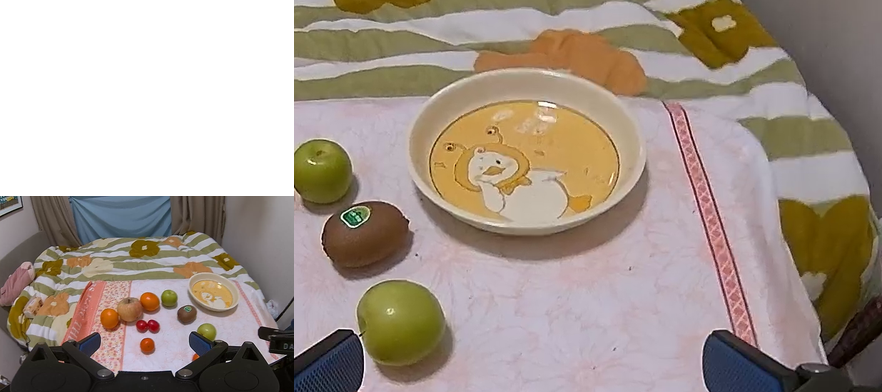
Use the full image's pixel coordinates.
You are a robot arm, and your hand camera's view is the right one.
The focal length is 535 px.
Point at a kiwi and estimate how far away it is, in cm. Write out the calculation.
Pixel: (366, 232)
Opposite edges: (322, 245), (408, 225)
Size in the image = √((408 − 322)² + (245 − 225)²) = 88 px
Real size ≈ 6.6 cm
Depth = focal length × real size ÷ size in the image = 535 × 6.6 ÷ 88 = 40.1 cm
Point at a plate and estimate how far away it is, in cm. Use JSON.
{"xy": [631, 184], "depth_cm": 40.2}
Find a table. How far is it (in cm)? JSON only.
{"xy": [592, 328], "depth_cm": 35.8}
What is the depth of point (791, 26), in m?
1.19
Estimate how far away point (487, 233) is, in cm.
41.1
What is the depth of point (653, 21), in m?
0.93
